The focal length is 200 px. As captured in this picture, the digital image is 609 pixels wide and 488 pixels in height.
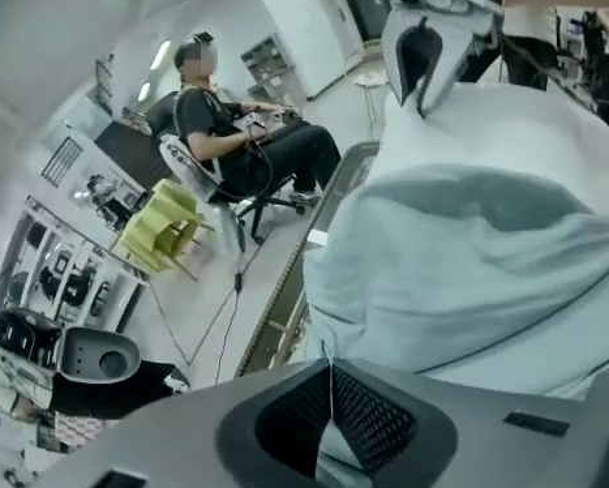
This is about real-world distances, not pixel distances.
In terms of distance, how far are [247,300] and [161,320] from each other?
1201 mm

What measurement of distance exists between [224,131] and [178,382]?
1.625 metres

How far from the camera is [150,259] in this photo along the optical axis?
4.357ft

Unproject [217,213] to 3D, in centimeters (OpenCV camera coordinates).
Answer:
(-49.8, -17.8, 109.8)

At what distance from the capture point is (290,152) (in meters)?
0.950

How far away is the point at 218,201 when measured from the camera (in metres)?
1.087

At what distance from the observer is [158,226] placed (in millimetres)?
1265

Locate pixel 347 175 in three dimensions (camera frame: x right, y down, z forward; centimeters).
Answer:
(9.2, -15.2, 41.7)

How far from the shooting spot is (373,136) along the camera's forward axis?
5.340 feet

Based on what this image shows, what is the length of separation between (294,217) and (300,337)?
130.5 cm

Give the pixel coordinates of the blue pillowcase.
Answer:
(494,266)

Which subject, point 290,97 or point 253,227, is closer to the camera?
point 253,227

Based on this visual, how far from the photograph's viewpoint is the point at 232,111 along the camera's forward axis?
108.5 centimetres

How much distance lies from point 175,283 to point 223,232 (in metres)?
1.263

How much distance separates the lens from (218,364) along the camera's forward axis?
111.8 centimetres

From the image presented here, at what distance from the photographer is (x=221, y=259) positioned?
5.553ft

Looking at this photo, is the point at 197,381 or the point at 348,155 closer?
the point at 348,155

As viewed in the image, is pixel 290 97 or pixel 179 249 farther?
pixel 290 97
